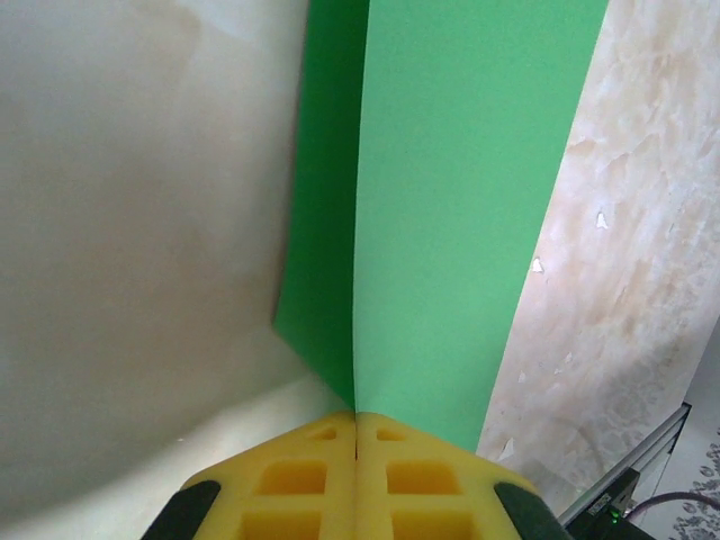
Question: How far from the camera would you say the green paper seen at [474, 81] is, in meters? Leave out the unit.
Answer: 0.113

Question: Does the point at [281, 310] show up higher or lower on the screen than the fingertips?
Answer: higher

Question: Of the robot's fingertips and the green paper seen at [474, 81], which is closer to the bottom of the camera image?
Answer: the robot's fingertips

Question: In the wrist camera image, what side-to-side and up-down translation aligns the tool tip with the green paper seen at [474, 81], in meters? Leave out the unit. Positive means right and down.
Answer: (+0.030, -0.067)

